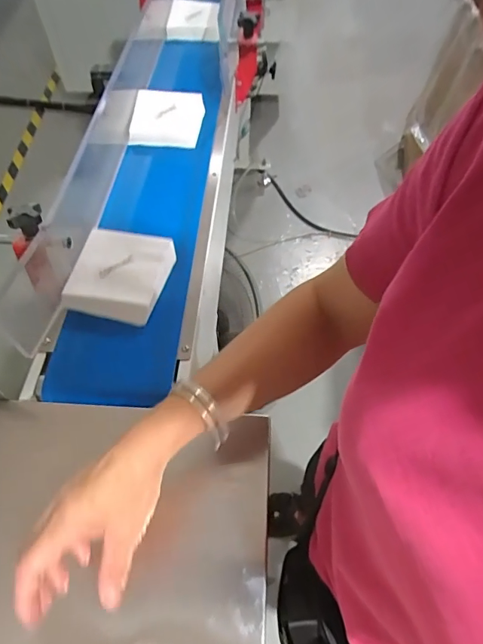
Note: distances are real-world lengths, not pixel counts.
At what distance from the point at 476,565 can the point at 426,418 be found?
0.063 m

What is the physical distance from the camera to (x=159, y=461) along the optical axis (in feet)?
1.105

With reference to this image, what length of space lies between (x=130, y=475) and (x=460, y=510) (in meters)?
0.227

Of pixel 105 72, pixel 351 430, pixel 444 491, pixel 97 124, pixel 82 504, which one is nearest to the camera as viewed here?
pixel 444 491

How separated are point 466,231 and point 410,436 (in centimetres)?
10.0

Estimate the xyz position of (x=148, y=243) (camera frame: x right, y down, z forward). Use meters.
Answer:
(-0.131, -0.109, 0.606)

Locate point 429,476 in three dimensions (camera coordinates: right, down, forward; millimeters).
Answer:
(88, 73, 203)

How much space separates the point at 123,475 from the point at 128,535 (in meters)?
0.045

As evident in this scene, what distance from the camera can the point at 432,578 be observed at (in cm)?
19.7

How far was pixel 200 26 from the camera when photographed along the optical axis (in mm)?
994

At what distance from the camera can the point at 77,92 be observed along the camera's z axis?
2.186 m

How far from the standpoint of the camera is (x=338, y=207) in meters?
2.066

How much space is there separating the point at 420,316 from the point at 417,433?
57 mm

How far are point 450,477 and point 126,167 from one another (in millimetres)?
705

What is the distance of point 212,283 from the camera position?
806mm

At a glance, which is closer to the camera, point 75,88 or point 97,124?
point 97,124

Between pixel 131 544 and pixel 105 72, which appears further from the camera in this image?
pixel 105 72

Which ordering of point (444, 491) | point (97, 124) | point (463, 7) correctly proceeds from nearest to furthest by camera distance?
point (444, 491) < point (97, 124) < point (463, 7)

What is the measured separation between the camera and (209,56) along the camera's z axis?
995 millimetres

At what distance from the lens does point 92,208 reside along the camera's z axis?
795mm

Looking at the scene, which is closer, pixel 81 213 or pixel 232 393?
pixel 232 393

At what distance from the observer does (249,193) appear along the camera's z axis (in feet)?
6.315

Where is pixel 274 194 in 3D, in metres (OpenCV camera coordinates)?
(0.148, -0.569, 1.970)
